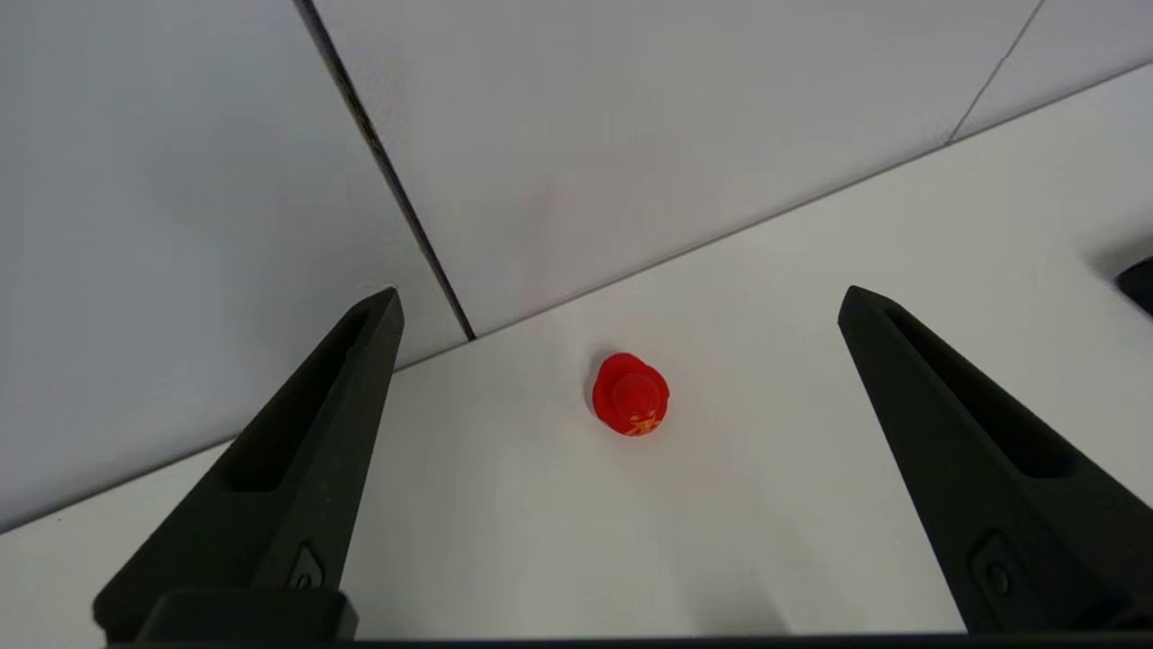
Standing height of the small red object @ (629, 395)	3.1 centimetres
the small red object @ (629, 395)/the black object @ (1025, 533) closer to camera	the black object
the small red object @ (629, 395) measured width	4.7 centimetres
